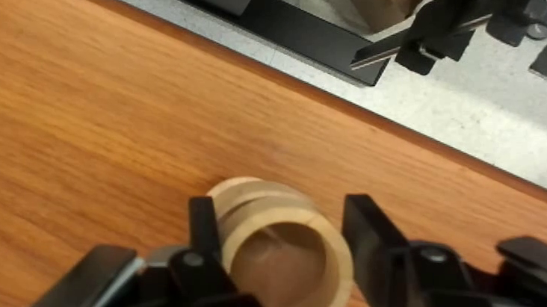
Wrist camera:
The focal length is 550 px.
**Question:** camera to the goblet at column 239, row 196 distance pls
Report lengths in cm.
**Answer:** I'd estimate 18.5 cm.

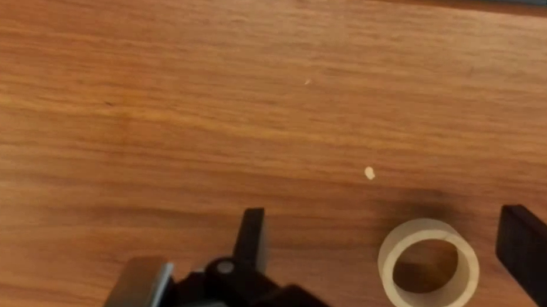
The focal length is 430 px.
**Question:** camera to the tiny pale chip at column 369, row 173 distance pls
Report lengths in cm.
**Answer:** I'd estimate 18.7 cm.

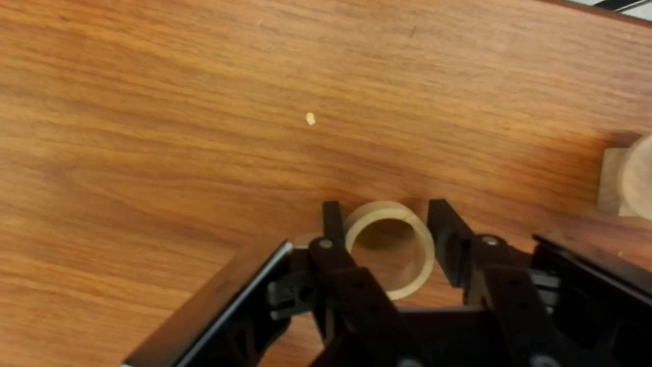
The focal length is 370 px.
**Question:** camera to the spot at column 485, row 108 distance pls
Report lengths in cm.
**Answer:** I'd estimate 17.2 cm.

